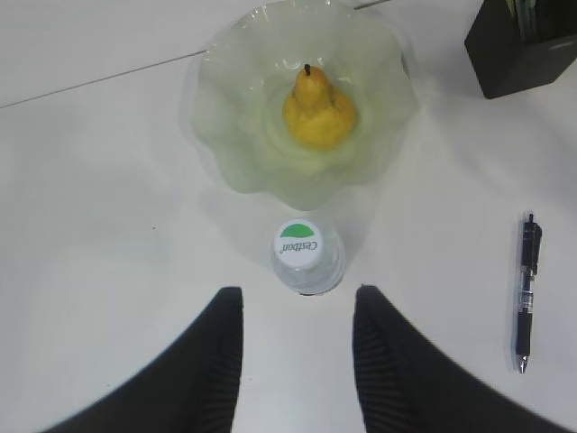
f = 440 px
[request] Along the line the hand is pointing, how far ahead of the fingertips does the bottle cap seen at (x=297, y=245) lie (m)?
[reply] 0.149 metres.
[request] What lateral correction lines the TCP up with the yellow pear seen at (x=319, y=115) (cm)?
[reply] 2.4 centimetres to the right.
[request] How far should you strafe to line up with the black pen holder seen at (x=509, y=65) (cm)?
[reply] 19.5 centimetres to the right.
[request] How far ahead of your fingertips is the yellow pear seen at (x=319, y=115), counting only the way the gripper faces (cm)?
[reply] 31.7 centimetres.
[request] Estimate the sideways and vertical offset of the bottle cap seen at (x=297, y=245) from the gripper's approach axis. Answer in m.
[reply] 0.002 metres to the right, 0.053 metres down.
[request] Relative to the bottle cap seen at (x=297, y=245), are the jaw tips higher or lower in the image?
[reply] Lower.
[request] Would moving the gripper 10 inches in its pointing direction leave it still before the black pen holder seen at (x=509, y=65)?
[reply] Yep.
